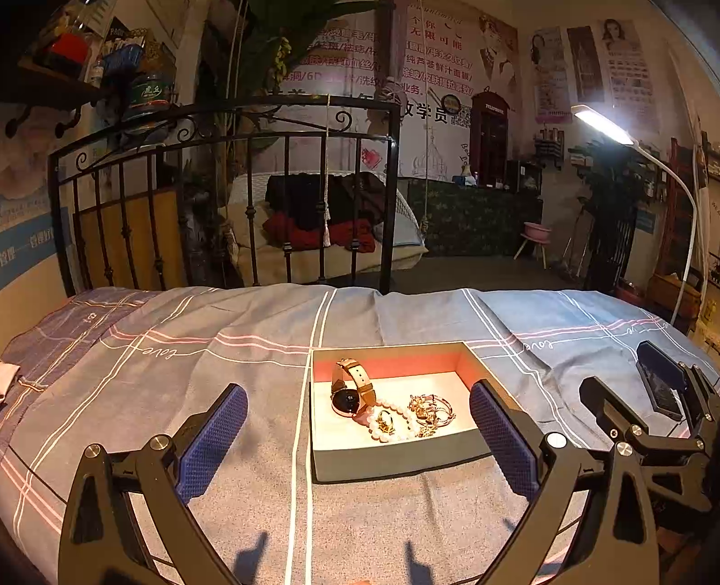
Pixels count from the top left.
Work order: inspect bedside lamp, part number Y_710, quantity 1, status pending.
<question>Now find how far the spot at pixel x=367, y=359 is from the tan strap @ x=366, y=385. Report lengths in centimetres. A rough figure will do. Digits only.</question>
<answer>7</answer>
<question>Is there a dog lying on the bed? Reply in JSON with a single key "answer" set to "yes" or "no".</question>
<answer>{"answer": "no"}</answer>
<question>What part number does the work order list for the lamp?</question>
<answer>Y_710</answer>
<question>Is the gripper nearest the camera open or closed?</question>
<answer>The gripper is open.</answer>
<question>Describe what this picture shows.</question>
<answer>A robot gripper reaches over a bed with a patterned grey-blue cover, where an open box holds a watch and some jewellery, with a dim room and a lit lamp behind.</answer>
